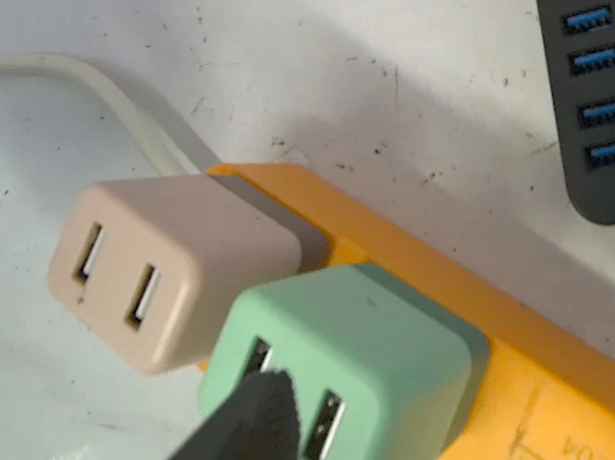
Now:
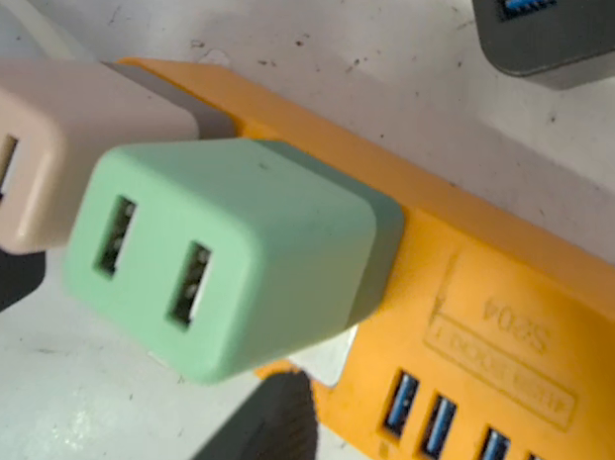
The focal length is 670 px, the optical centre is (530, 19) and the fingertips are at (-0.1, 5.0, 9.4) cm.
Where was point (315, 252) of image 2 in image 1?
[426, 396]
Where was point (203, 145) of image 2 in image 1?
[317, 278]
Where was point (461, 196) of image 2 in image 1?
[532, 319]
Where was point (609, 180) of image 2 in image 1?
out of view
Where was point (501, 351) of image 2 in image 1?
out of view
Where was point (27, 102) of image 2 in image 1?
[166, 234]
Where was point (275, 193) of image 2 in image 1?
[389, 335]
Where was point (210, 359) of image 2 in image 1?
out of view
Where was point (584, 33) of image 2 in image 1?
out of view
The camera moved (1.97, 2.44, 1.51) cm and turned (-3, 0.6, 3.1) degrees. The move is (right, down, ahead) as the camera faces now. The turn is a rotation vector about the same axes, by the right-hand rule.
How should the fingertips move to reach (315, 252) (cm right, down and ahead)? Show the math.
Match in image 1: (426, 396)
Lens distortion: small
With the camera's turn undone = (426, 396) rotated by (3, -0.6, -3.1) degrees = (441, 357)
Shift in x = 441 - 315 = 126 px
Pixels from centre = 441 - 530 = -89 px
Depth = (focal length * move right - pixels from centre * move ahead) / shift = (670 * 1.97 - (-89) * 1.51) / 126 = (1319.9 - (-134.39)) / 126 = 1454.29 / 126 = 11.5 cm
Right of the camera: about -3.7 cm
Down from the camera: about 3.8 cm
From the fingertips = (right, down, depth) - fingertips = (-3.7, 3.8, 11.5) - (-0.1, 5.0, 9.4) = (-3.6, -1.2, 2.1) cm
Between the fingers? no
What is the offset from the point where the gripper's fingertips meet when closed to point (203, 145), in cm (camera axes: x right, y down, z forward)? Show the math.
Match in image 1: (317, 278)
Lens distortion: small
With the camera's turn undone = (317, 278) rotated by (3, -0.6, -3.1) degrees = (327, 250)
Shift in x = 327 - 203 = 124 px
Pixels from centre = 327 - 530 = -203 px
Depth = (focal length * move right - pixels from centre * move ahead) / shift = (670 * 1.97 - (-203) * 1.51) / 124 = (1319.9 - (-306.53)) / 124 = 1626.43 / 124 = 13.1 cm
Right of the camera: about -6.4 cm
Down from the camera: about 2.3 cm
From the fingertips = (right, down, depth) - fingertips = (-6.4, 2.3, 13.1) - (-0.1, 5.0, 9.4) = (-6.3, -2.7, 3.7) cm
Between the fingers? no
